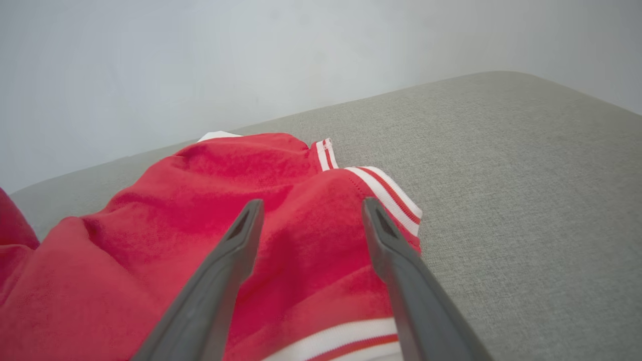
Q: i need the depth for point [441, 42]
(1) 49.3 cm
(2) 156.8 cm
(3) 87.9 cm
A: 1
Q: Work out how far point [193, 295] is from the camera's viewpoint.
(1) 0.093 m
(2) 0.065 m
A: 2
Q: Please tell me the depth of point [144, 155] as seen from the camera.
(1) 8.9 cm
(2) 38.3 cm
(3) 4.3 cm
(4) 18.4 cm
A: 2
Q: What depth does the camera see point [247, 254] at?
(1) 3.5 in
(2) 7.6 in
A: 1
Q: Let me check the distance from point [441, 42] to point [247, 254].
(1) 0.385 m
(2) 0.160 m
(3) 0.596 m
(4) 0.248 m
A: 3
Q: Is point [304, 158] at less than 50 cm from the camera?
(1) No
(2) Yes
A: 2
